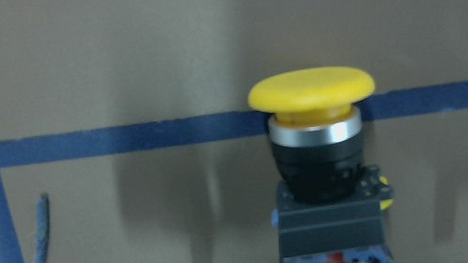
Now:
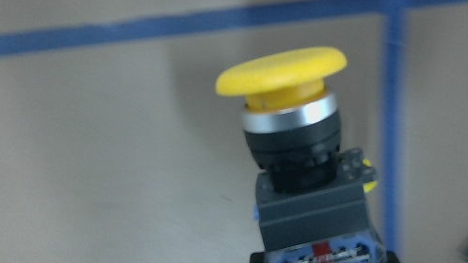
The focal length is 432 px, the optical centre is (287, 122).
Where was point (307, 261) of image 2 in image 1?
moved
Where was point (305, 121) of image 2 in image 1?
moved
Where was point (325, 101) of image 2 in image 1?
moved
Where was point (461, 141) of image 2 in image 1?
out of view
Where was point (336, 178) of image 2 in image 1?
moved
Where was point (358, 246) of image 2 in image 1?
moved
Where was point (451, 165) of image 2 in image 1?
out of view
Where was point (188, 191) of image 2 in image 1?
out of view
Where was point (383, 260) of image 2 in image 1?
on the gripper
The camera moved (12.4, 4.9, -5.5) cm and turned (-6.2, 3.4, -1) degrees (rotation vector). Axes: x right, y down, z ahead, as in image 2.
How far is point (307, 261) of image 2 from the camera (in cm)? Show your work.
Match in image 1: it moved, so can't triangulate
Depth by eye ≈ 12.7 cm
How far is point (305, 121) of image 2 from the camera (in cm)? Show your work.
Match in image 1: it moved, so can't triangulate
Depth by eye ≈ 13.3 cm
